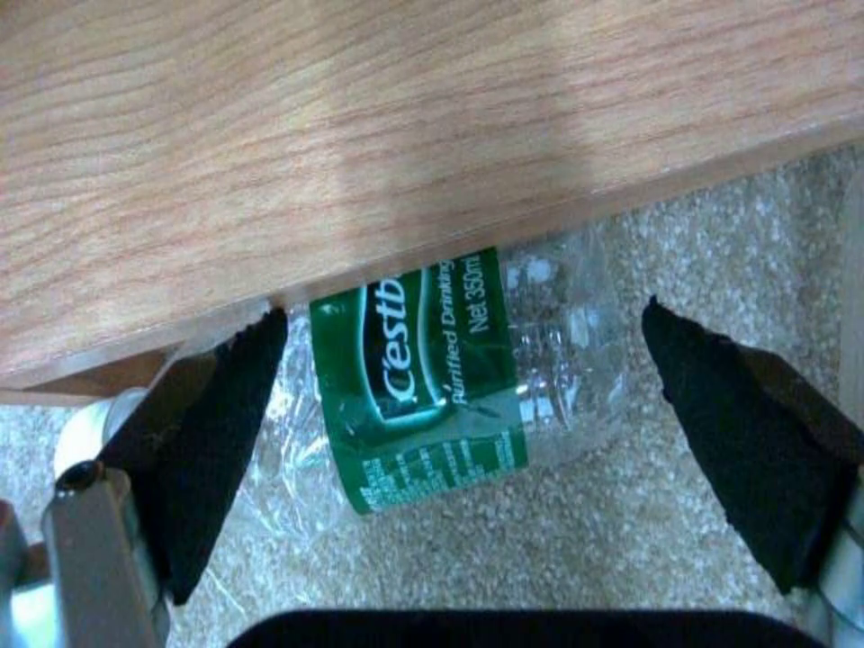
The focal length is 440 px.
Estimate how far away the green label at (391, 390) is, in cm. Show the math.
Physical size ≈ 5.2 cm
Endpoints: (323, 408), (513, 359)
Size in pixels = √((513 - 323)² + (408 - 359)²) = 196 px
Depth = focal length · physical size / size in pixels = 440 · 5.2 / 196 = 11.7 cm
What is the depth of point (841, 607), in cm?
7.1
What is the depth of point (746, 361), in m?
0.091
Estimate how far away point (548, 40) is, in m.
0.109
